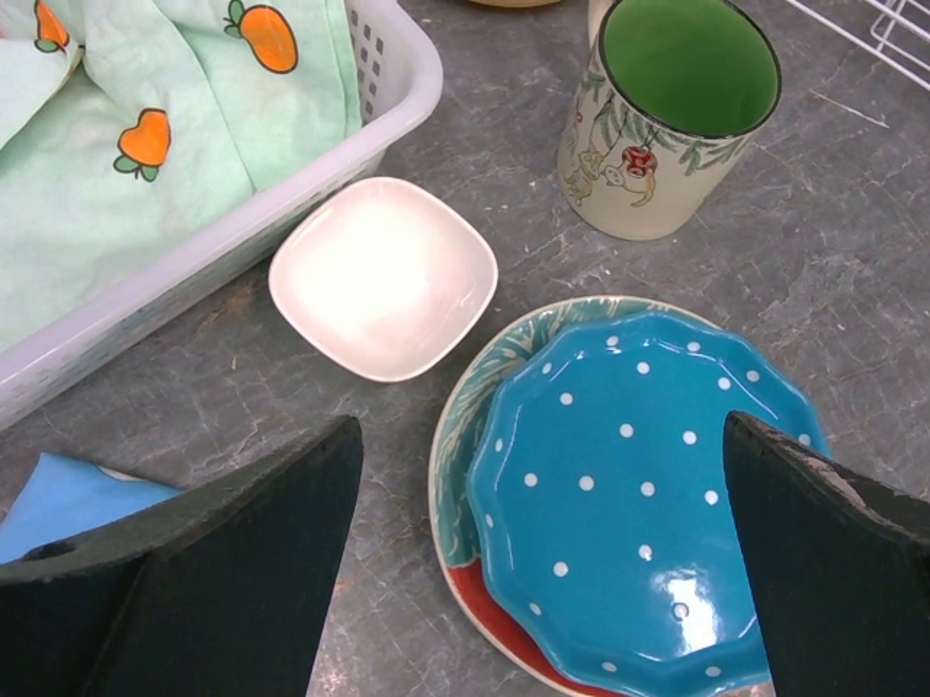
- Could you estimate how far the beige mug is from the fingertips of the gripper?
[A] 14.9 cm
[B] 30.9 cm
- B
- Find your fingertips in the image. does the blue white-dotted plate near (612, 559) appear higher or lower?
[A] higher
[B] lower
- B
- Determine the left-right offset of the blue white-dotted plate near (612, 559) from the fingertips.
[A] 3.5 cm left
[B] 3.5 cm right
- B
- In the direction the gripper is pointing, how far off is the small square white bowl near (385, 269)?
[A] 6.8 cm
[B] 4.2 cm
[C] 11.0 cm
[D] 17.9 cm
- D
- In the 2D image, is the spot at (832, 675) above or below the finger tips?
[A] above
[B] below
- B
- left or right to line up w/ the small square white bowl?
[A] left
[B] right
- A
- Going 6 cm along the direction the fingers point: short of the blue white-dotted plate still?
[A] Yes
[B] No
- B
